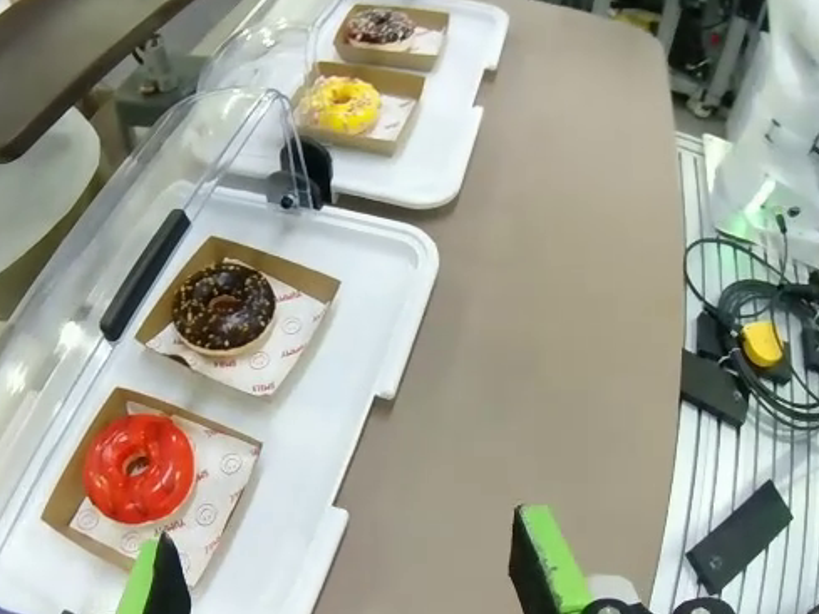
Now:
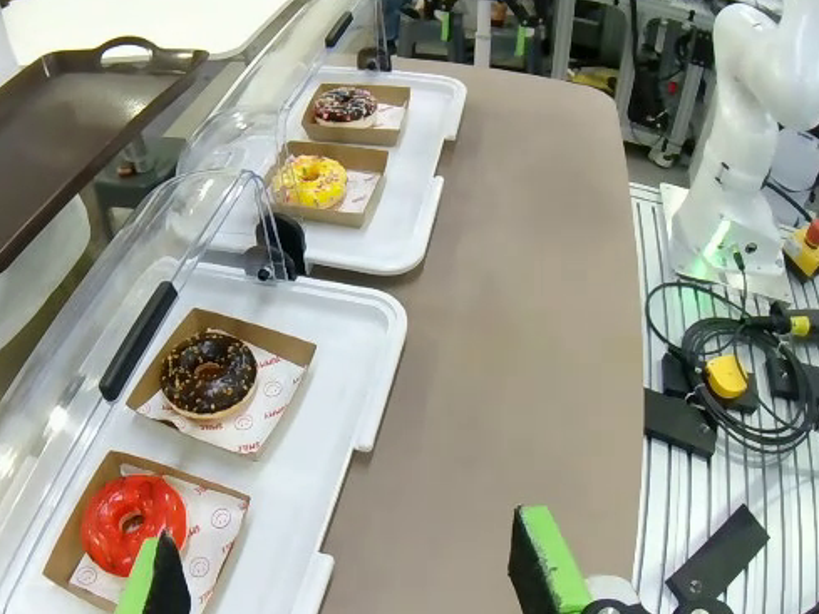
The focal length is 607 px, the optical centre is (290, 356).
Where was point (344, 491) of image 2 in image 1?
[362, 440]
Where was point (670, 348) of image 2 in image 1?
[706, 307]
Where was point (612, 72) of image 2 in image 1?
[654, 16]
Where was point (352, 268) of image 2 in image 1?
[382, 199]
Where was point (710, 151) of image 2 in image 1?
[761, 107]
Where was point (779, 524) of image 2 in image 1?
[803, 504]
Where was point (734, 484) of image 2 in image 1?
[762, 457]
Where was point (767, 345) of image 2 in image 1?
[804, 315]
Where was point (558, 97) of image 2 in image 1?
[602, 35]
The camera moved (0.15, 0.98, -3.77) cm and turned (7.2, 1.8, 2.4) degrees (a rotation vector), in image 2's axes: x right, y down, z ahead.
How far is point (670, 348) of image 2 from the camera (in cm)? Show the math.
In image 1: (706, 307)
Lens distortion: too large to triangulate
Depth by eye: about 71.2 cm
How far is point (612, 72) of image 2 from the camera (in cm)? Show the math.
In image 1: (654, 16)
Lens distortion: too large to triangulate
Depth by eye: about 216.2 cm
